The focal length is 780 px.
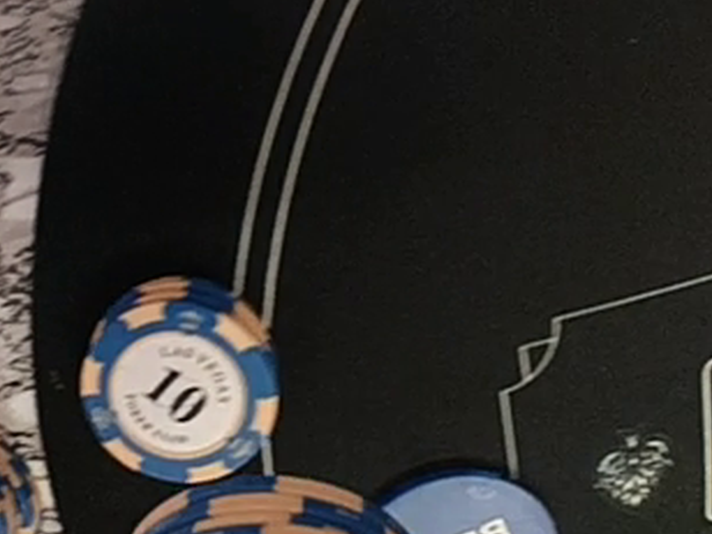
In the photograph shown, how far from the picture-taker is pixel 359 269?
6.46 inches

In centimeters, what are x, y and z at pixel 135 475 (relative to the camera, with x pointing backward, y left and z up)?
(-17.2, 5.0, -4.9)

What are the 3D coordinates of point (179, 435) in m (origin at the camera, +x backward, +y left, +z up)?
(-0.156, 0.036, -0.035)

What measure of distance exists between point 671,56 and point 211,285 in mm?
111

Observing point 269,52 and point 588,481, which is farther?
point 588,481

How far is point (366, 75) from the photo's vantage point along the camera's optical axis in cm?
15.6

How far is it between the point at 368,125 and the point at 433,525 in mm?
91

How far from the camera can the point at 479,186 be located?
0.531 ft

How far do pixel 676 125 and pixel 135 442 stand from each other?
13.4 centimetres

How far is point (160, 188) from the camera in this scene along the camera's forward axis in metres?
0.158

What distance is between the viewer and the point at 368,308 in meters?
0.166

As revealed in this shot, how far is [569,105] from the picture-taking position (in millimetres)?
159

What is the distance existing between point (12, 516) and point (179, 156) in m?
0.089

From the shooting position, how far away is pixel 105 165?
157 mm

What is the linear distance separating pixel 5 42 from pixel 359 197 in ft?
0.275

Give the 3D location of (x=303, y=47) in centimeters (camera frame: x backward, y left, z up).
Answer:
(-15.4, 1.0, 4.5)

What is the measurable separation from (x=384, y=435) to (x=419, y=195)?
0.054 m

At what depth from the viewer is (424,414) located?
17.2 centimetres

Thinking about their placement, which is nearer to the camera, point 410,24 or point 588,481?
point 410,24

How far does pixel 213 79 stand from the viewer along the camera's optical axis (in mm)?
154
